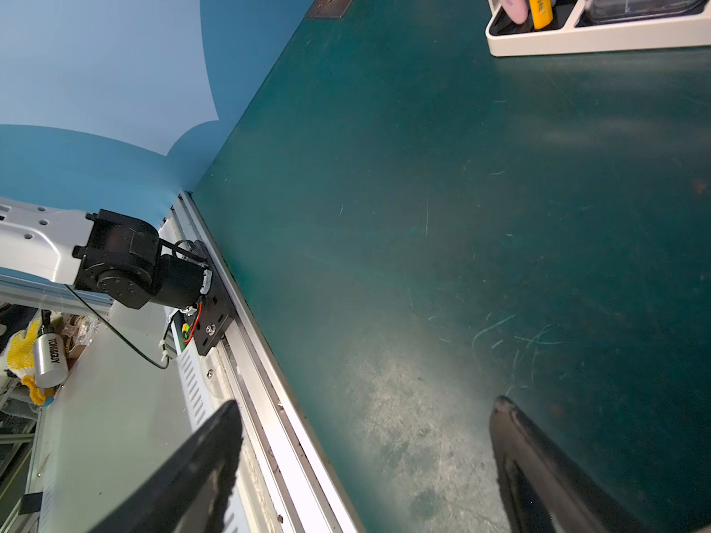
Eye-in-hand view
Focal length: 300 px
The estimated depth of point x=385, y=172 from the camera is 314 mm.
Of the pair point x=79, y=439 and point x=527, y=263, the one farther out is point x=79, y=439.
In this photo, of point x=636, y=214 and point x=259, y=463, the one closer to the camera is point x=636, y=214.
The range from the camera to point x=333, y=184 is 358 mm.
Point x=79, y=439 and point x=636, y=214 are 800 mm apart.
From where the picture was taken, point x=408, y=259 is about 264 mm away.
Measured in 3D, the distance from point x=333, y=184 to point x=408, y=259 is 148 mm.
